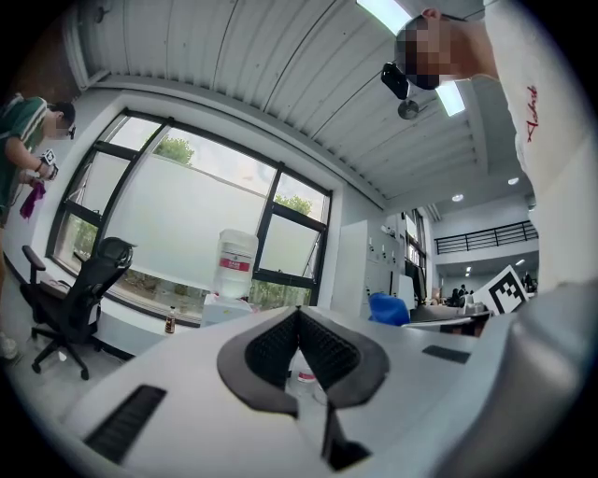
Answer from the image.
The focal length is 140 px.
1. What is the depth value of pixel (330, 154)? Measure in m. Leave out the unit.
1.843
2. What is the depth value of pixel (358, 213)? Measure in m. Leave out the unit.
2.114
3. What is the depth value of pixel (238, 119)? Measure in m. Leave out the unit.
1.322
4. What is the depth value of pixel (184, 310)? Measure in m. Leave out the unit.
1.119
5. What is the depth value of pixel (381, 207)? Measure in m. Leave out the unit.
2.547
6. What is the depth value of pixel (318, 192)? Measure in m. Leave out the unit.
2.248
